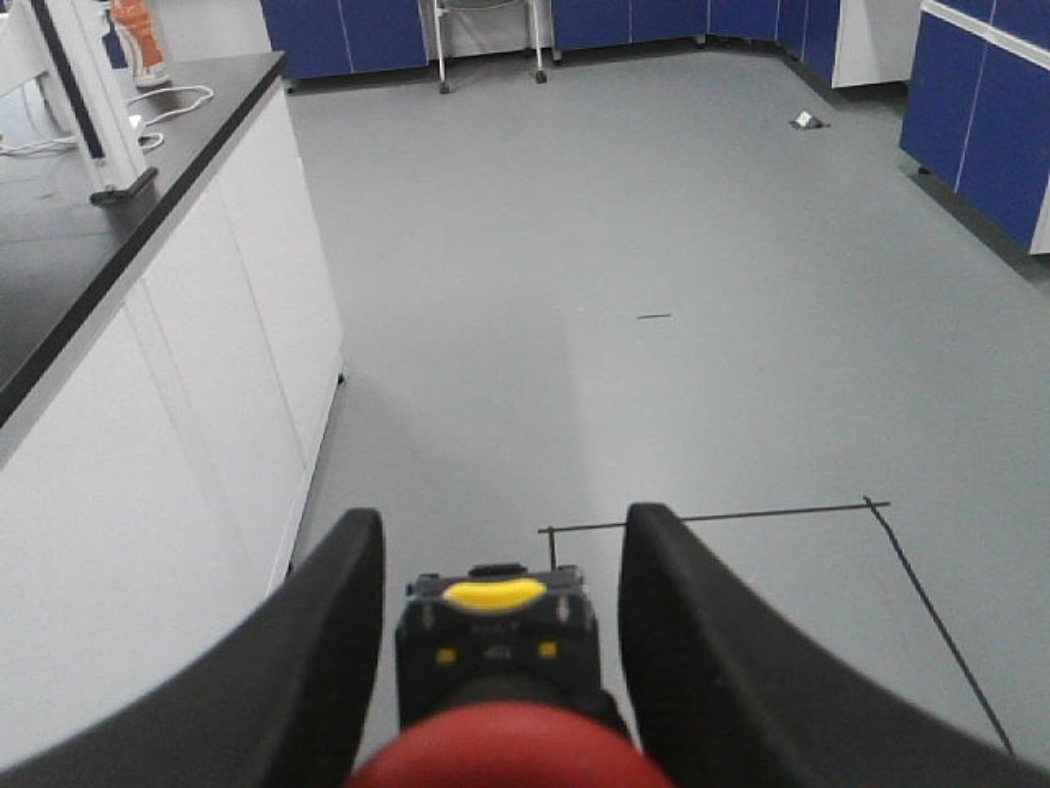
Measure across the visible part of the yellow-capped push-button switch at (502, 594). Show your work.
Actual size ~ 1.4 cm
Endpoints: (445, 598), (542, 592)
Apparent size = sqrt((542 - 445)**2 + (598 - 592)**2) = 97 px
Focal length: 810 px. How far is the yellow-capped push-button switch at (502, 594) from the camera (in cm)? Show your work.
Distance = focal length * actual size / apparent size = 810 * 1.4 / 97 = 11.7 cm
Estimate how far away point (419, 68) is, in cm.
431.3
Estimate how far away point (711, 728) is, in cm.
8.2
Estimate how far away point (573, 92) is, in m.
3.864
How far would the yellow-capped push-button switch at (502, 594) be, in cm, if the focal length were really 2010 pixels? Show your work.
Distance = focal length * actual size / apparent size = 2010 * 1.4 / 97 = 29.0 cm
